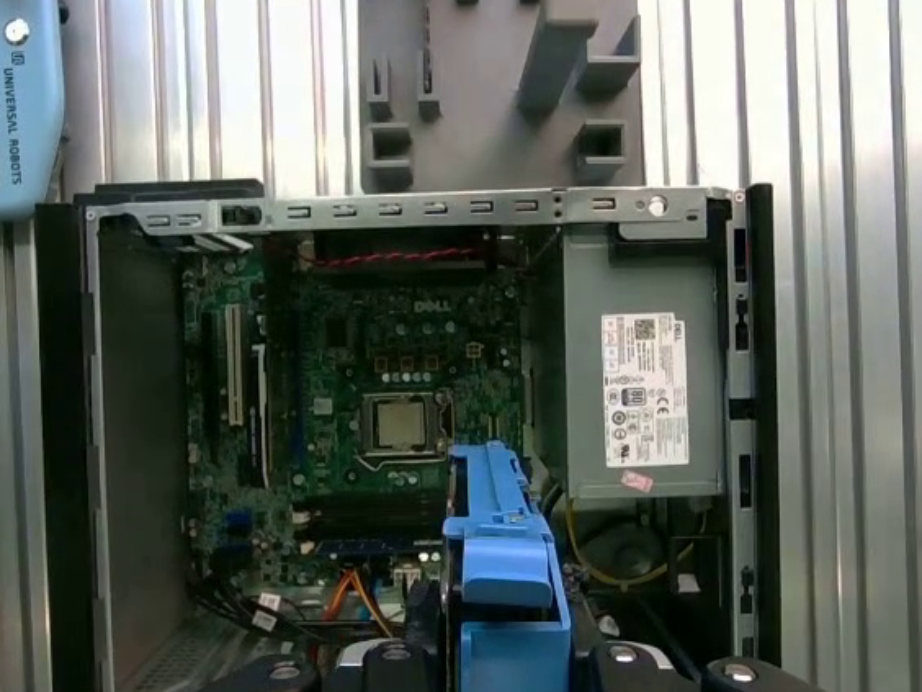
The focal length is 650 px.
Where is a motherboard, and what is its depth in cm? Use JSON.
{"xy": [335, 380], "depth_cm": 46.6}
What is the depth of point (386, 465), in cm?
46.6
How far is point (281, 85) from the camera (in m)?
0.480
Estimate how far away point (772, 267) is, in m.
0.314
